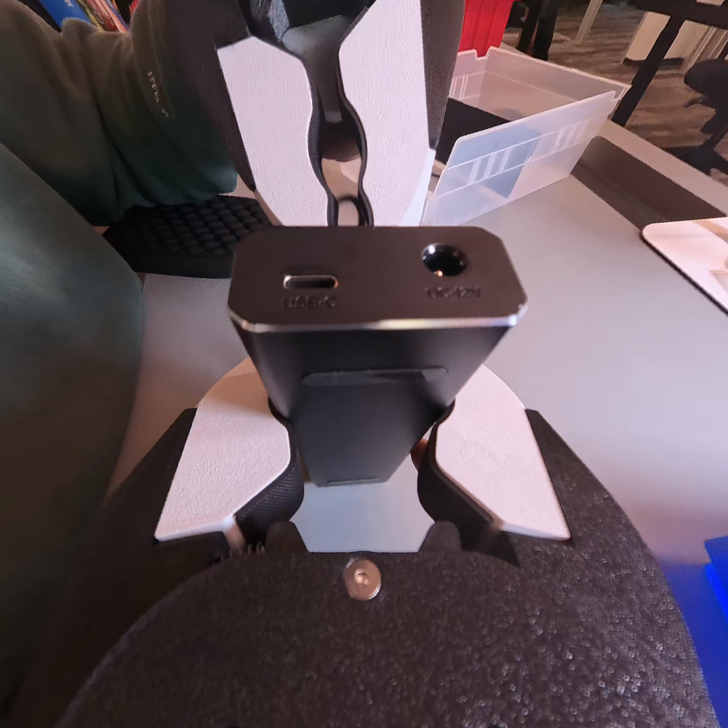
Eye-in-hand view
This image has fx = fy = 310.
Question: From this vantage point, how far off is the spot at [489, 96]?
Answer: approximately 47.5 cm

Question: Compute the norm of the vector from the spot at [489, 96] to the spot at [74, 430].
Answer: approximately 65.3 cm

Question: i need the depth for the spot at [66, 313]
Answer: approximately 20.8 cm

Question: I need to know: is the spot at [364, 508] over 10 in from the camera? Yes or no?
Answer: no

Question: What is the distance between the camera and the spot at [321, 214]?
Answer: approximately 10.7 cm

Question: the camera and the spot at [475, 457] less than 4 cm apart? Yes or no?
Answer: no

